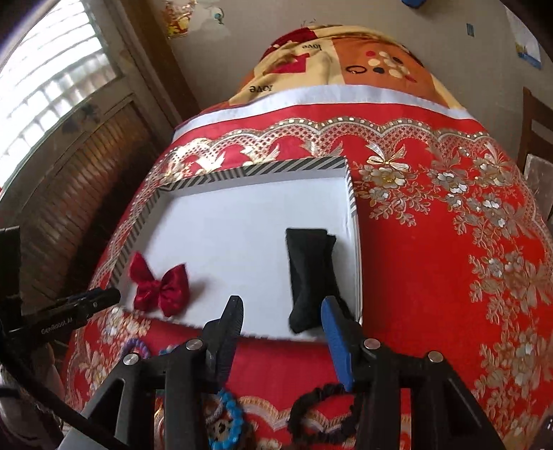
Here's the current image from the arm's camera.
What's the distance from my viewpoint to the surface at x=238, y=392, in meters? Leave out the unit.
0.160
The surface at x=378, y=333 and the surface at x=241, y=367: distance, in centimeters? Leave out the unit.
13.3
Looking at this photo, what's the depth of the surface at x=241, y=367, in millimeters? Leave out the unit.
176
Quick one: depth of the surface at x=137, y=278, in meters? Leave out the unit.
0.245
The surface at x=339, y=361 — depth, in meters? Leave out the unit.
0.072
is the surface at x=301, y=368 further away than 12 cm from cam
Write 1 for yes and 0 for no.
1
